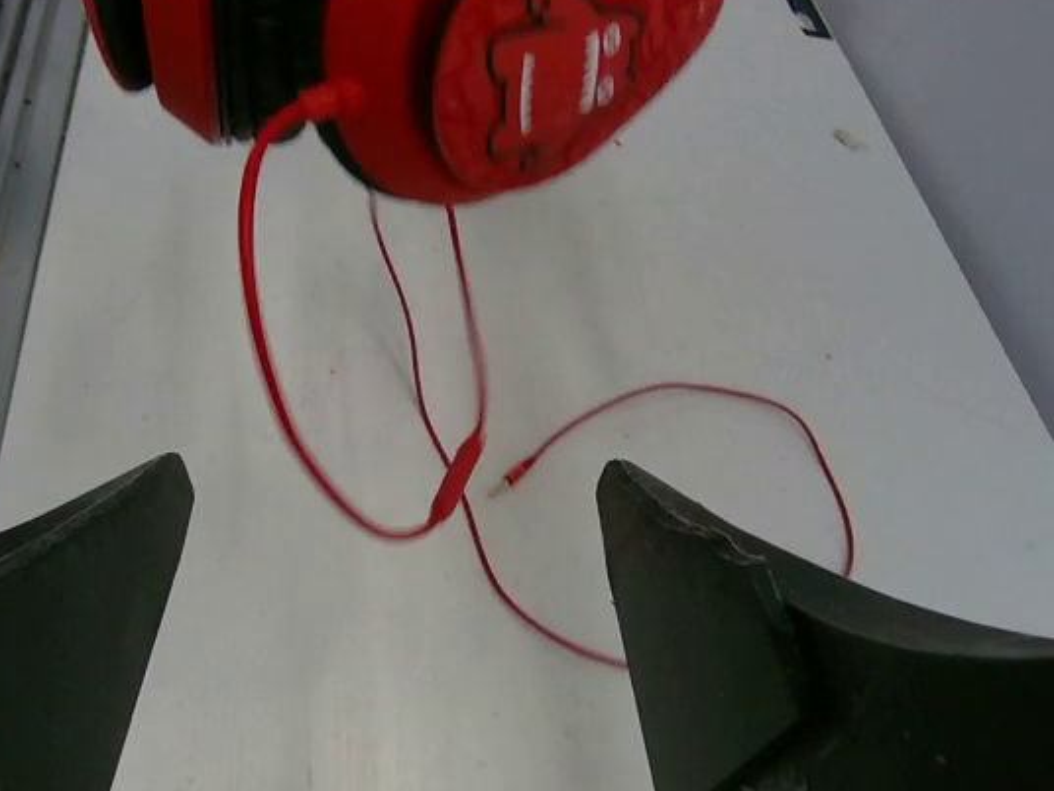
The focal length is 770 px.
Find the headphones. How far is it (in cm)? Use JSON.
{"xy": [500, 38], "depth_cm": 15.1}
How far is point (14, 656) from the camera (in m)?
0.087
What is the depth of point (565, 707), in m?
0.388
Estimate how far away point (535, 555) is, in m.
0.426
